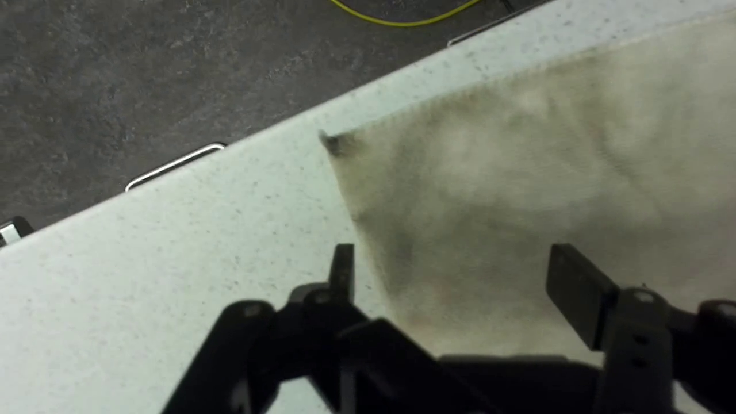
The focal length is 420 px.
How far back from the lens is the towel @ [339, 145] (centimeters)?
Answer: 21.6 centimeters
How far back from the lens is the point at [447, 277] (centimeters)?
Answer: 23.0 centimeters
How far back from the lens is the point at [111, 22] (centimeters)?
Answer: 114.0 centimeters
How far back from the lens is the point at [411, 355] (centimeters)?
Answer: 8.9 centimeters
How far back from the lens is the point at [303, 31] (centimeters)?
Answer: 106.9 centimeters
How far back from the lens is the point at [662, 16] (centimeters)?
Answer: 18.5 centimeters
